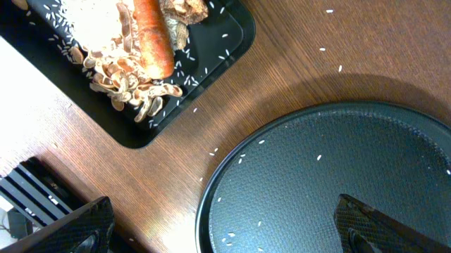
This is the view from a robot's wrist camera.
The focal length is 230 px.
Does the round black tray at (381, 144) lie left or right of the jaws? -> right
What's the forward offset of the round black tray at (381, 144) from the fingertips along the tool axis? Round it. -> 16 centimetres
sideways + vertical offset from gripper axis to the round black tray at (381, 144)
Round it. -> 19 centimetres to the right, then 7 centimetres down
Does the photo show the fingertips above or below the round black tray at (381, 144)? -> below
